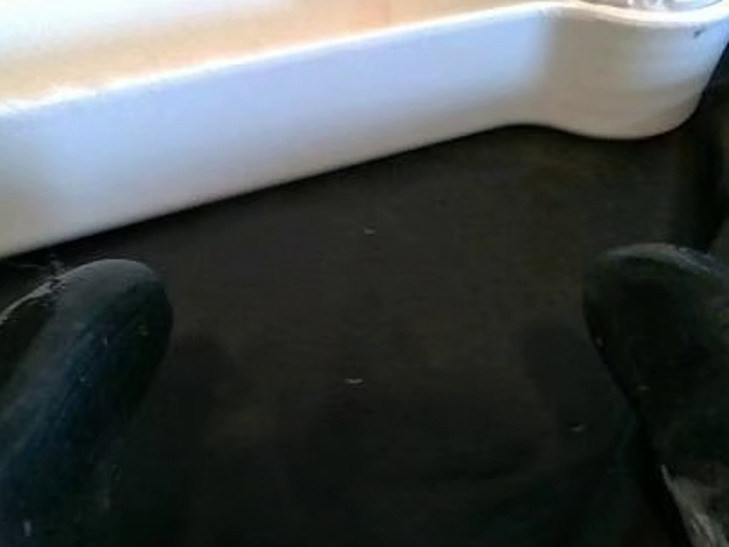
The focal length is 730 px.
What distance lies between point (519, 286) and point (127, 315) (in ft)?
0.264

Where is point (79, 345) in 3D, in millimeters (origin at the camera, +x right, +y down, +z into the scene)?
(-30, 8, 73)

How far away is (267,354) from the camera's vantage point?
0.127 metres

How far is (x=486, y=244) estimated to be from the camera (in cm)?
14.8

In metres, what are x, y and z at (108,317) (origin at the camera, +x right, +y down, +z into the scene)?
(-0.029, 0.005, 0.080)

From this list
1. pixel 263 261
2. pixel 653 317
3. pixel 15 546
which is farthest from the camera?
pixel 263 261

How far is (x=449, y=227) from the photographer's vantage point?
151 mm

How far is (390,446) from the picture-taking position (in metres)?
0.116

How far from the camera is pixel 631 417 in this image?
0.118 meters

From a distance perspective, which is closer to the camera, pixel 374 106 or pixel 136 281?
pixel 136 281

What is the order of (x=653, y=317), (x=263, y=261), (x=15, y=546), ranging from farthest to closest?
(x=263, y=261) → (x=653, y=317) → (x=15, y=546)

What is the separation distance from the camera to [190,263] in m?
0.141

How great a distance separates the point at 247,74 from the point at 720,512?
3.85 inches

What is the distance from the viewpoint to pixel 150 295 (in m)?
0.092

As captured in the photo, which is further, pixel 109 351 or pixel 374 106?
pixel 374 106

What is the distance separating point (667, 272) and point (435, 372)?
4.9 cm

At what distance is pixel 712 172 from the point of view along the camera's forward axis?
0.164 m

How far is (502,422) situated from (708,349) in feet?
0.149

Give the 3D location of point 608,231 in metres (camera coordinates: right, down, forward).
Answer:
(0.051, -0.009, 0.151)

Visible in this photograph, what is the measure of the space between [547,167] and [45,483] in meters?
0.132

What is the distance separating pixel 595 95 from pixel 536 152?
19 millimetres

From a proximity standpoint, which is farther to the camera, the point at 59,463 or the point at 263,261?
the point at 263,261

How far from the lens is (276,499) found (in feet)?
0.358
